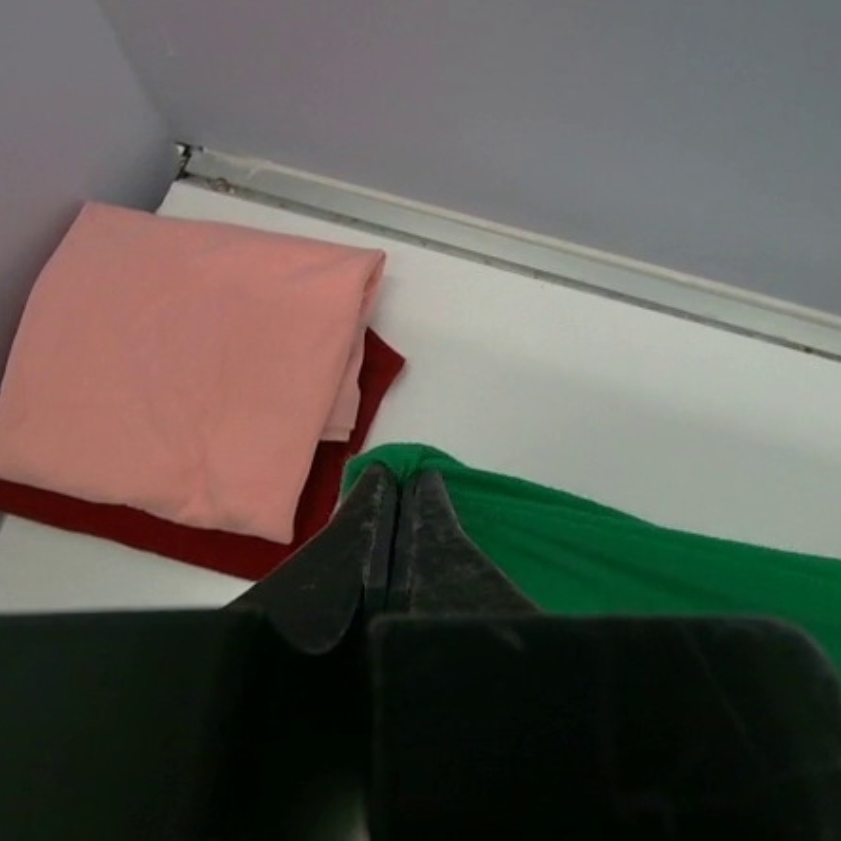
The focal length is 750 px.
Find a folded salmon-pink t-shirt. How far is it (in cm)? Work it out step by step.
Position in the image: (185, 357)
Opposite edges: (16, 338), (357, 402)
Size in pixels = √((357 − 16)² + (402 − 338)²) = 347 px
Actual size ≈ 22.6 cm
Distance = focal length × actual size ÷ size in pixels = 750 × 22.6 ÷ 347 = 48.8 cm
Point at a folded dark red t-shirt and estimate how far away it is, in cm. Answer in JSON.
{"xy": [109, 509], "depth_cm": 49.0}
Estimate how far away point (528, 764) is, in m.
0.03
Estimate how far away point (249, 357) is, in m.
0.49
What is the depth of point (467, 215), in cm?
60.7
